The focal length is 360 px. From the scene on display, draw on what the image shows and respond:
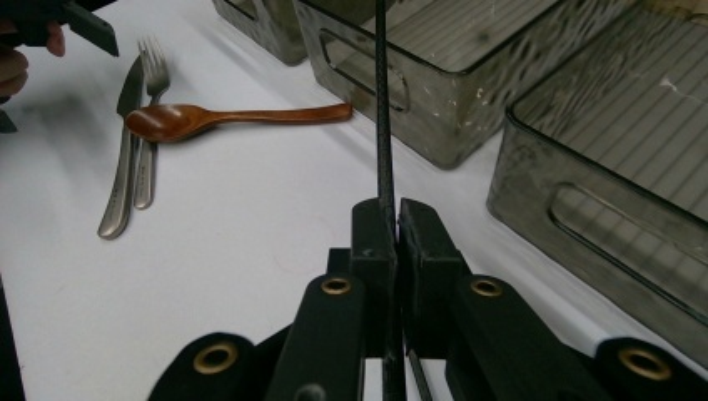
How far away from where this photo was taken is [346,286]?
0.226 ft

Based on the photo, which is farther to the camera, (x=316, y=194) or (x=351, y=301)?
(x=316, y=194)

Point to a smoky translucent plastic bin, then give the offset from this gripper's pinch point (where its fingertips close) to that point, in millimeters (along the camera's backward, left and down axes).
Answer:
(434, 92), offset (-79, -34, -63)

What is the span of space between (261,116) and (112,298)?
16.0 cm

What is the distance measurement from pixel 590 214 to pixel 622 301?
53mm

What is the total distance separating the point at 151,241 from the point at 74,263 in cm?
5.6

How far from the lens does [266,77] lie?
325 mm

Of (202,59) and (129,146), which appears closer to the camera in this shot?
(129,146)

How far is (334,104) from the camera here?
0.289 m

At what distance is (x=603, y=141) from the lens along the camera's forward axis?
23.0 centimetres

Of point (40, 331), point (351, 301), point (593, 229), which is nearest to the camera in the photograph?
point (351, 301)

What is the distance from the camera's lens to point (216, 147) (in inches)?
11.23

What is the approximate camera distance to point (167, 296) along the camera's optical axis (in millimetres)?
219

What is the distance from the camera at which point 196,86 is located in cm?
33.7

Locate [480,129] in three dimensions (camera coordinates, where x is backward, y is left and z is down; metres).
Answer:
(-0.224, -0.078, -0.044)

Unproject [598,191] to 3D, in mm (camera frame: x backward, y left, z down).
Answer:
(-141, -96, -3)

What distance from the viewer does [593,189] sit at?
142 millimetres
